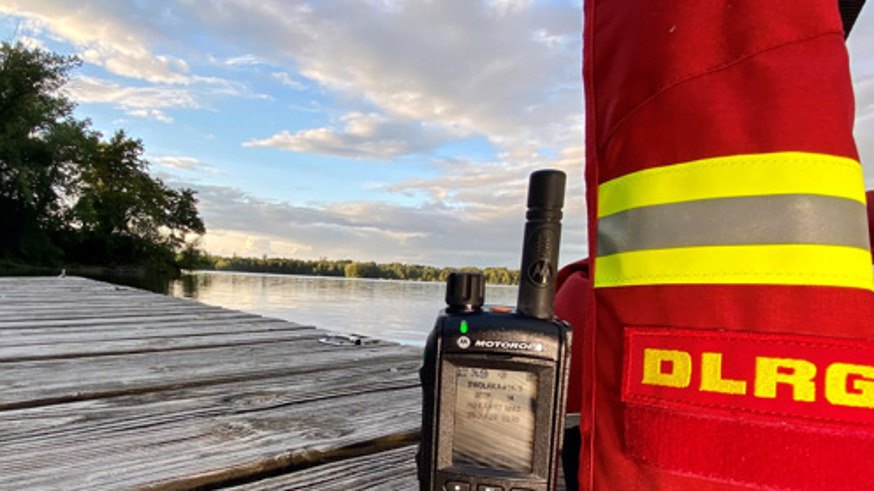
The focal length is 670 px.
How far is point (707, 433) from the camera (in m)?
0.277
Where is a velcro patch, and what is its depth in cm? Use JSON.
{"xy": [762, 377], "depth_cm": 27.1}
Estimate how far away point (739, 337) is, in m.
0.273
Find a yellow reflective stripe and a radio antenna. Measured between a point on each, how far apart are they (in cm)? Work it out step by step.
Yellow reflective stripe: pixel (741, 266), depth ≈ 27.8 cm
Radio antenna: pixel (540, 245), depth ≈ 28.5 cm
Offset in the image plane ≈ 8.2 cm
Depth offset = 28.5 − 27.8 = 0.7 cm
Distance = √(offset in the image plane² + depth offset²) = √(8.2² + 0.7²) = 8.2 cm
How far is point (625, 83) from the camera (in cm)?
30.4
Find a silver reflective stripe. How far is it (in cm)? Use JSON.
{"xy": [737, 222], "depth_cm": 27.9}
